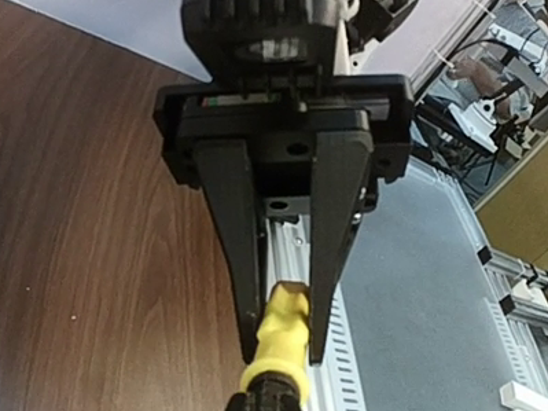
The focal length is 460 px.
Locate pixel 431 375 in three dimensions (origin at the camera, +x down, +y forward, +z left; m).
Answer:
(0.205, 0.510, -0.189)

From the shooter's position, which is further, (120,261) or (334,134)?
(120,261)

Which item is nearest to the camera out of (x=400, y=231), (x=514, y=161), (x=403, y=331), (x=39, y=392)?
(x=39, y=392)

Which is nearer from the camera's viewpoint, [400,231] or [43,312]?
[43,312]

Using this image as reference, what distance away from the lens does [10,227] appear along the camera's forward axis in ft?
1.127

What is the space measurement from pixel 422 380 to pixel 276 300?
41.3cm

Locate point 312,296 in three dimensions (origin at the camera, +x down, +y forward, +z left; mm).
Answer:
(30, 152, -13)

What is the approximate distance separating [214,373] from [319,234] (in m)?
0.257

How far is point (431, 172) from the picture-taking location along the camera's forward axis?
949mm

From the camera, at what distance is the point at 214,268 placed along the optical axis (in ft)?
1.462

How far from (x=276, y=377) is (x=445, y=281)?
2.029 ft

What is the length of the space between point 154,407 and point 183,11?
0.304m

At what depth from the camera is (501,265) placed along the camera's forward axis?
79.1 cm

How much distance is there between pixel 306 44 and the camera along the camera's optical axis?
10.9 cm

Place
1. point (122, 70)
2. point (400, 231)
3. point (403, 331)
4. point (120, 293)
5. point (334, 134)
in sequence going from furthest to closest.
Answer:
point (400, 231), point (122, 70), point (403, 331), point (120, 293), point (334, 134)

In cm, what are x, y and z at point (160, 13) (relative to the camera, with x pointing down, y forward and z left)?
(-28.8, 64.0, 17.1)

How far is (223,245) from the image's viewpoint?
15.8cm

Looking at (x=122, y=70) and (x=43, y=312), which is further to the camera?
(x=122, y=70)

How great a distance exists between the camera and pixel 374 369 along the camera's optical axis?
46.7 centimetres

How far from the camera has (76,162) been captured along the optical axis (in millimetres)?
432

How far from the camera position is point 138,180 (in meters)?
0.466

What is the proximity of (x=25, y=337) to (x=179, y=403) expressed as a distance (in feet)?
0.414

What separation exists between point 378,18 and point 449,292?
0.518 metres
